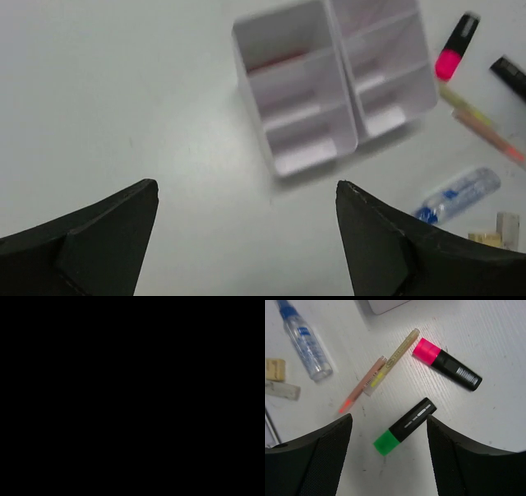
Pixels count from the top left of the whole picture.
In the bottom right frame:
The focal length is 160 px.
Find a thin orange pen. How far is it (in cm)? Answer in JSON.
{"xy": [363, 384], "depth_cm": 23.6}
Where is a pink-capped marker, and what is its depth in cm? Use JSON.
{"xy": [446, 364], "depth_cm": 22.2}
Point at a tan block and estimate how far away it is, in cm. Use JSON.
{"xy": [275, 369], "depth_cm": 23.7}
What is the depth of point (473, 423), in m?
0.24
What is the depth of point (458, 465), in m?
0.08
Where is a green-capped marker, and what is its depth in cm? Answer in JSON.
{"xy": [405, 431], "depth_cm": 22.9}
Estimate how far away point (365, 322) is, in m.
0.24
